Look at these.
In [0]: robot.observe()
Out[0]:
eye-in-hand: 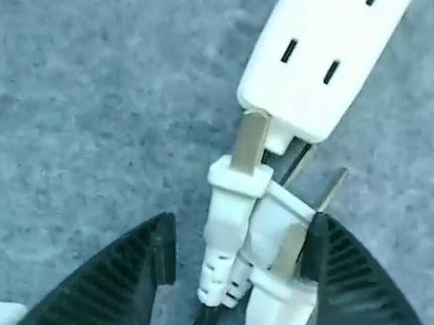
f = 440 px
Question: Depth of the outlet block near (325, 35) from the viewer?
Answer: 0.111 meters

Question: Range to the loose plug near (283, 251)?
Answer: 0.119 meters

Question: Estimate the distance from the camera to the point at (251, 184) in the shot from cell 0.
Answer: 0.109 meters

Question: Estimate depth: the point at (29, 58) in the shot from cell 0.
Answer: 0.139 meters

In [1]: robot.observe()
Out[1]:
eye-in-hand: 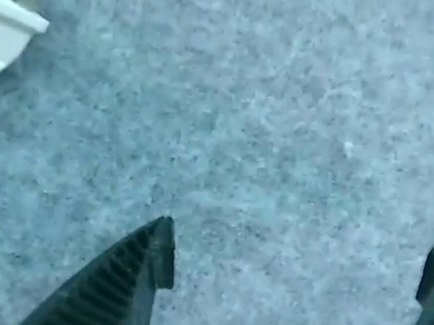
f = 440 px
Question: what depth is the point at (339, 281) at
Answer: 0.132 meters

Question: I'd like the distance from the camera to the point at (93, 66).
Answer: 0.124 meters

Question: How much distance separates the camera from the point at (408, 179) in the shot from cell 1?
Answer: 0.132 meters

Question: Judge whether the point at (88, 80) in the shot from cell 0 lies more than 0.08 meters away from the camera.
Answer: yes

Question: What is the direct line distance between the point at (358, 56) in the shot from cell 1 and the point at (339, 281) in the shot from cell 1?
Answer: 0.066 meters

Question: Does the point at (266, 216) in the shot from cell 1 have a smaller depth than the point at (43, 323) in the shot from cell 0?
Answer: no

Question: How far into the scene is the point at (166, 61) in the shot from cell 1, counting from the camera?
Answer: 0.125 meters

